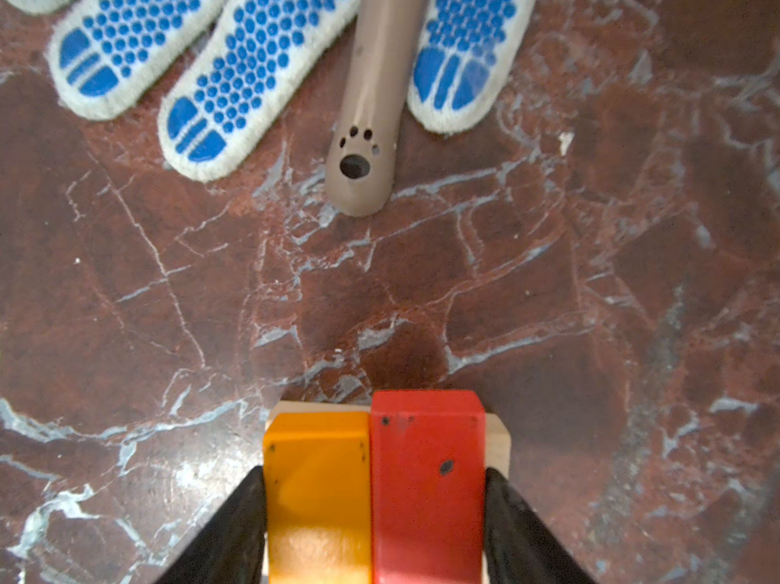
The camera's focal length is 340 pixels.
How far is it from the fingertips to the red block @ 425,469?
Distance is 1.9 centimeters.

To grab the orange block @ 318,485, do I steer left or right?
Easy: left.

